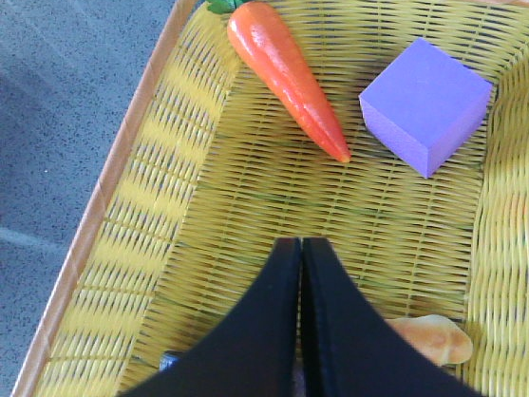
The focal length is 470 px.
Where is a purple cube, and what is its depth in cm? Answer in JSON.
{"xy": [425, 103], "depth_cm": 30.0}
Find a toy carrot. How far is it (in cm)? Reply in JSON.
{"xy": [262, 40], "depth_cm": 34.3}
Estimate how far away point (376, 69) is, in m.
0.382
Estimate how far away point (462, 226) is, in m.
0.329
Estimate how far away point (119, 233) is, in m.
0.320
